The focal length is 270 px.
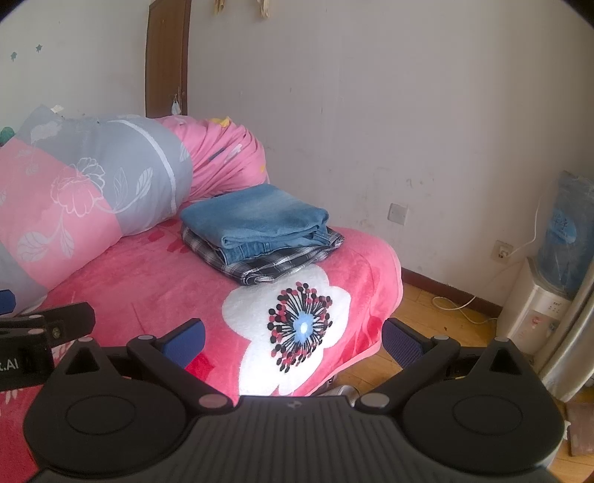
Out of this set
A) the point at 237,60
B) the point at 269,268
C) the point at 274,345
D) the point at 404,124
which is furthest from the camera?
the point at 237,60

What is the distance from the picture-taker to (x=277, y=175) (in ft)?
4.585

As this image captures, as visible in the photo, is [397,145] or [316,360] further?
[397,145]

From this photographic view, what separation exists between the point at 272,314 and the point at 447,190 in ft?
3.000

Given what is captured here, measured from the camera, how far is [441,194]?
3.148ft

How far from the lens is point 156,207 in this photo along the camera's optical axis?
50.1 centimetres

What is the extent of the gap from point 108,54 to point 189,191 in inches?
78.60

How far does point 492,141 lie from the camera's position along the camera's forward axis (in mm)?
750

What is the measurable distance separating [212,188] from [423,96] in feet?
2.717

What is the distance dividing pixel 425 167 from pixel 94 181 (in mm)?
1054

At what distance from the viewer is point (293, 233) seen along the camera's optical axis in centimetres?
44.4

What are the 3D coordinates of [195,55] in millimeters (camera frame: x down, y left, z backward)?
(-1272, 626, -1344)

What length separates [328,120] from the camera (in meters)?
1.105

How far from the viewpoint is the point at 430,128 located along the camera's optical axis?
87.9 centimetres

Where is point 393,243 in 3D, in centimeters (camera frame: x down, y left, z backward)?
(-5.2, -44.3, -117.6)

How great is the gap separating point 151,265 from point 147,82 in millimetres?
2114

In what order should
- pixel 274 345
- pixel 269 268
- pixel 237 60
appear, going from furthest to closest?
pixel 237 60 → pixel 269 268 → pixel 274 345

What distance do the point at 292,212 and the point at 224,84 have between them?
1.292 metres

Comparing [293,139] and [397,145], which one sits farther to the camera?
[293,139]

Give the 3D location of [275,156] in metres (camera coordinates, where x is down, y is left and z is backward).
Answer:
(-0.502, 0.092, -1.350)

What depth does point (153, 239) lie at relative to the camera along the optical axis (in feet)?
1.755

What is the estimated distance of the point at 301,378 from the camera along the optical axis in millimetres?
386

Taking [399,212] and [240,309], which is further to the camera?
[399,212]
